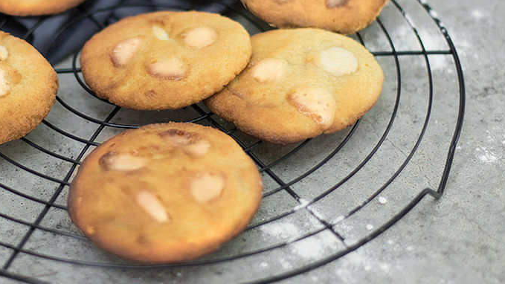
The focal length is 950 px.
Quick one: the round cookie at <164, 192> nearer the lens than the rack wire spiral?
Answer: yes
Quick one: depth of the spot at pixel <382, 123> (cm)?
Answer: 48.7
How far into the scene is the spot at pixel <39, 73>, counting from the camera (cm)?
Answer: 47.6
Could you estimate how far the spot at pixel <439, 240> is from the camera (cm)?
Answer: 43.2
If I'm looking through this camera, how far away is the spot at pixel <152, 159> (cm)?
Answer: 42.7
